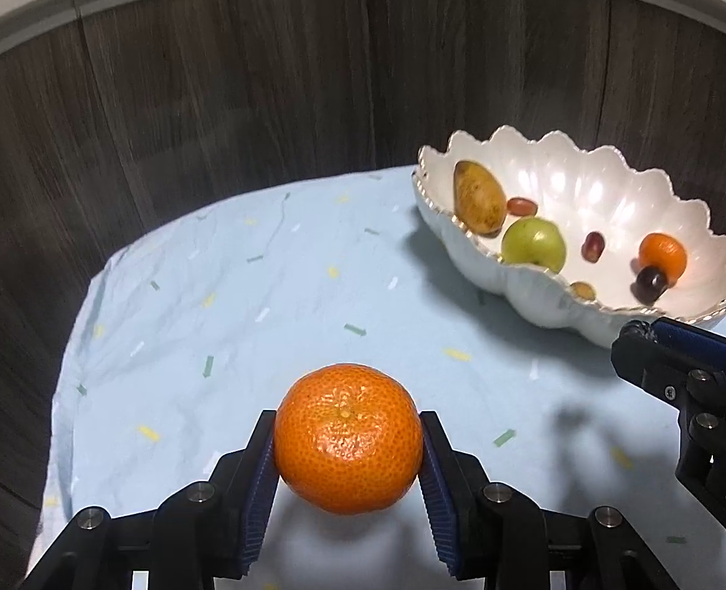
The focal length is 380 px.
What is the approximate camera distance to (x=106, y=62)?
0.28 metres

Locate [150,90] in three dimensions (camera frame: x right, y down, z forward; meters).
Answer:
(-0.233, -0.234, 0.335)

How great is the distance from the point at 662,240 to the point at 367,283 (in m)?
0.25

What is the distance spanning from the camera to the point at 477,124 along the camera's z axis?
524 mm

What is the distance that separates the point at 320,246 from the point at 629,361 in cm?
25.1

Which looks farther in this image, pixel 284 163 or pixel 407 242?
pixel 284 163

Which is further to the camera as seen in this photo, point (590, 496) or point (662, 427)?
point (662, 427)

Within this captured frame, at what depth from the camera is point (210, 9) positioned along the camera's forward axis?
0.34 m

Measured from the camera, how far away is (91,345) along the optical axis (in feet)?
0.77

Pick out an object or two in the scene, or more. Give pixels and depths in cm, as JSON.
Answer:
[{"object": "light blue tablecloth", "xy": [241, 298], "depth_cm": 27.2}, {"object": "curved dark wood panel wall", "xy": [227, 86], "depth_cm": 41.0}, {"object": "orange mandarin", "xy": [348, 438], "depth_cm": 9.0}, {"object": "bowl", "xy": [576, 192], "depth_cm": 34.6}]

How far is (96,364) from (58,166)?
236mm

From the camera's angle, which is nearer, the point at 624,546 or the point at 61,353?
the point at 624,546

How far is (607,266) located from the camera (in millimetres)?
276

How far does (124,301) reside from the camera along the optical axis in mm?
274

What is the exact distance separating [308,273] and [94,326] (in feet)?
0.59

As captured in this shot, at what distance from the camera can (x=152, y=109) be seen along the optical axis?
349 millimetres

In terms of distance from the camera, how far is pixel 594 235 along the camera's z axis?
280 mm

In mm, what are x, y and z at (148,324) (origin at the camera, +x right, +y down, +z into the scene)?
(-160, 20, 253)
